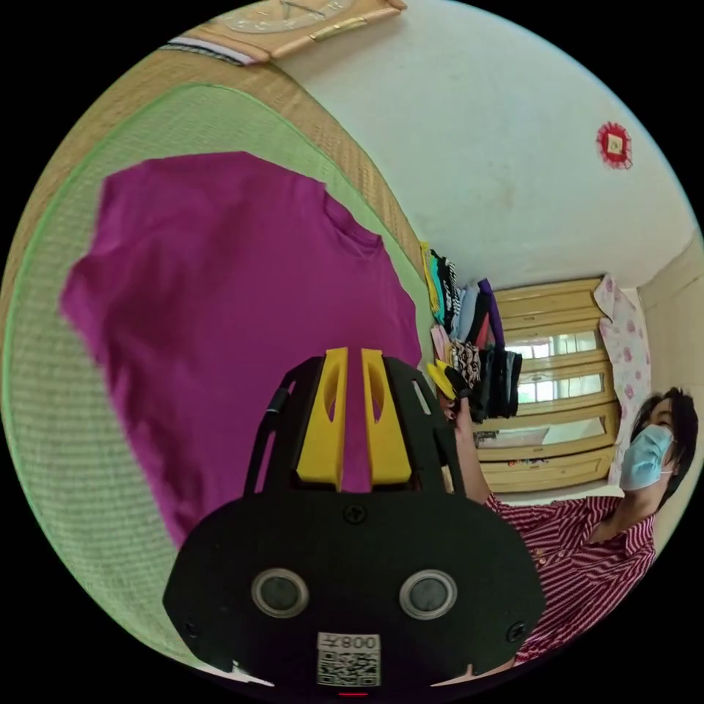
est. distance the surface at (524, 322) to the surface at (482, 224):
1223 millimeters
est. distance the surface at (303, 325) to the surface at (224, 468):
194 millimeters
est. distance the surface at (468, 308) to the surface at (390, 419):
1613 millimeters
the surface at (390, 419) observed depth:
82 millimeters
viewer distance to the surface at (482, 224):
902 millimeters
